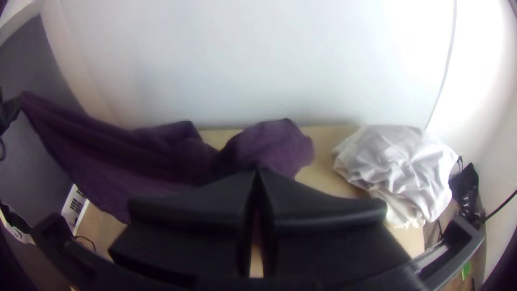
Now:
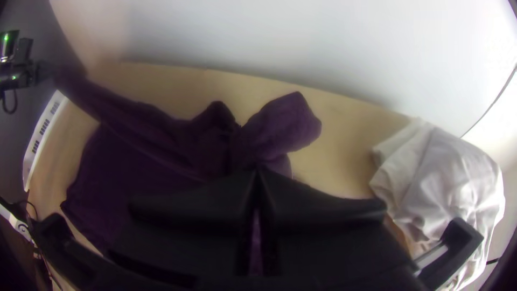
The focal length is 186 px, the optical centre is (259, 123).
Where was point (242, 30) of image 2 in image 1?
[243, 100]
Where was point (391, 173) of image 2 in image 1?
[342, 158]
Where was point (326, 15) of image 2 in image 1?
[290, 80]
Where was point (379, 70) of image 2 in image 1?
[336, 102]
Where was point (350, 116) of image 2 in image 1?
[317, 136]
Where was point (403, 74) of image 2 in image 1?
[353, 97]
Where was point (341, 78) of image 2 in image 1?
[313, 115]
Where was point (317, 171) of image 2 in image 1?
[301, 169]
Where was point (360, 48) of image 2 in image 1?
[318, 92]
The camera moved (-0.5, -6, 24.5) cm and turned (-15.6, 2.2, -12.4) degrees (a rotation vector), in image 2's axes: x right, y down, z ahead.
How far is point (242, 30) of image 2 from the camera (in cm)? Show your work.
Match in image 1: (243, 100)
Lens distortion: too large to triangulate
Depth ≈ 41.5 cm
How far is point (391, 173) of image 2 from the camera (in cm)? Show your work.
Match in image 1: (342, 158)
Lens distortion: too large to triangulate
Depth ≈ 20.6 cm
